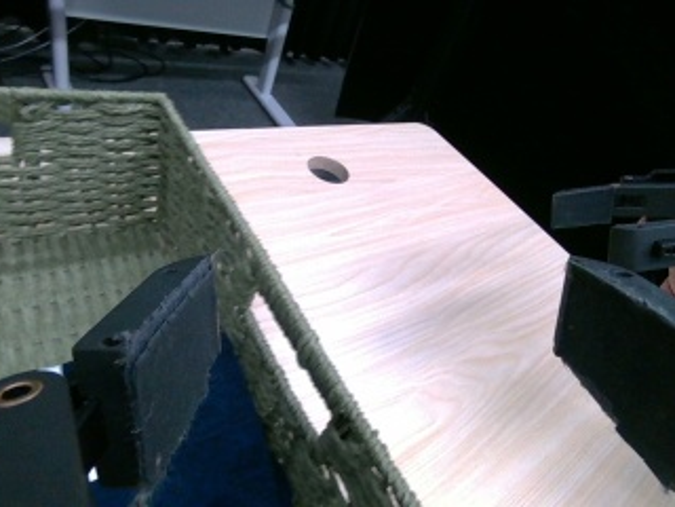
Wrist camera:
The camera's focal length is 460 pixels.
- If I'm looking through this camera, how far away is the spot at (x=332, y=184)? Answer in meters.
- Depth: 0.505 meters.
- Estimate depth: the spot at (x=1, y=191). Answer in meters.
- About 0.293 meters.
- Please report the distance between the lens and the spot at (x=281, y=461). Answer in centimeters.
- 25.1 centimeters, roughly.
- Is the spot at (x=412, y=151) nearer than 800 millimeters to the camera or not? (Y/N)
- Y
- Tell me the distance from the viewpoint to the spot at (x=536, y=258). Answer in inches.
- About 21.4 inches.
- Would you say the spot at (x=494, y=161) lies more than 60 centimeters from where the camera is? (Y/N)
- Y
